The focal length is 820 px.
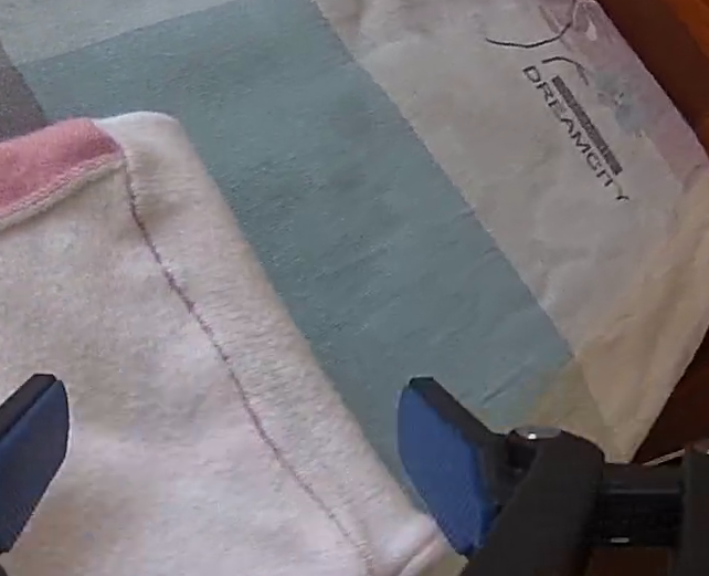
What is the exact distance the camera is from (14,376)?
0.659 feet

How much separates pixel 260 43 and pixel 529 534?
328mm

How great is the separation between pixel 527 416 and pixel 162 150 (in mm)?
210

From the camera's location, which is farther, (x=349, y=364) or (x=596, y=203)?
(x=596, y=203)

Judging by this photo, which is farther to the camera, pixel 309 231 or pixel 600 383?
pixel 600 383

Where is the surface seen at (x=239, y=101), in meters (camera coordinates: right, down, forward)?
(-0.049, -0.081, 0.348)

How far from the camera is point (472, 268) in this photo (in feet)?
1.279

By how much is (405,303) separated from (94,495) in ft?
0.600

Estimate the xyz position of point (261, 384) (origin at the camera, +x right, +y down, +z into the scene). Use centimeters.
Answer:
(-2.7, 2.8, 23.9)

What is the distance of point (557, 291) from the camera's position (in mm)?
420

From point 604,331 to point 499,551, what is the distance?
37.2 centimetres

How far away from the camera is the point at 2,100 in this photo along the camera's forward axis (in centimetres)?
27.8

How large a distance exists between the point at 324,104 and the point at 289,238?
8.1cm

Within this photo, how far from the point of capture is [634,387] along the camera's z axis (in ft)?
1.437

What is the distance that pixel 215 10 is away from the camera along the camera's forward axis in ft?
1.194

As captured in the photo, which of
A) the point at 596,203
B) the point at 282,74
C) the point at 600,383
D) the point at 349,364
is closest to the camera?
the point at 349,364

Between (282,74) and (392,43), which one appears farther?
(392,43)

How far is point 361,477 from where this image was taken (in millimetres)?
247

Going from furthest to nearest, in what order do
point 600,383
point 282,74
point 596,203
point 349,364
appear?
point 596,203 → point 600,383 → point 282,74 → point 349,364

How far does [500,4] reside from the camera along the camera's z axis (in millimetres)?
523

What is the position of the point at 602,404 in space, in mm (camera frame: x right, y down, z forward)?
(129, 61, 411)

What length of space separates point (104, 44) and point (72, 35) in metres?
0.014

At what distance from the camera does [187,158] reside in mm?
254
